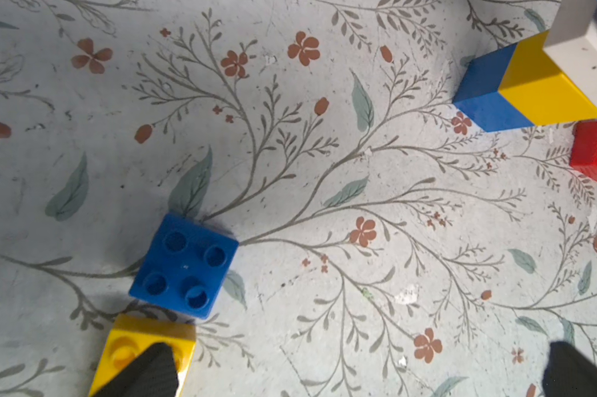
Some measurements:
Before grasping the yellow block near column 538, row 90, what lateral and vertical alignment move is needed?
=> Right by 8.6 centimeters; up by 2.7 centimeters.
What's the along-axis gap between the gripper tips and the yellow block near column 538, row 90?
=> 11.0 centimeters.
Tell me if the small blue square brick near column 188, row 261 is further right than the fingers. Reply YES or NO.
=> NO.
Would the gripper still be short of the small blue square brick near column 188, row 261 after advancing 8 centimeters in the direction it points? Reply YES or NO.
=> NO.
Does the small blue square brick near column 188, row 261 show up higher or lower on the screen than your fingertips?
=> Higher.
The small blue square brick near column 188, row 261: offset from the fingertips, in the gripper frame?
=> Left by 6.8 centimeters; down by 2.2 centimeters; forward by 5.6 centimeters.
